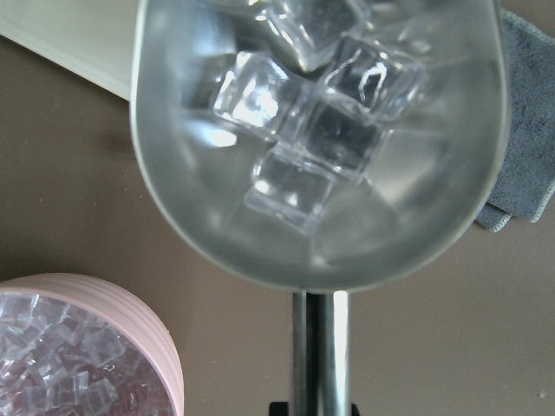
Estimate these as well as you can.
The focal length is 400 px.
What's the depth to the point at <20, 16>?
Approx. 30.1 cm
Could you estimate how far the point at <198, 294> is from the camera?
Approx. 35.4 cm
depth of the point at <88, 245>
Approx. 34.9 cm
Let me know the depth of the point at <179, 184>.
Approx. 19.6 cm
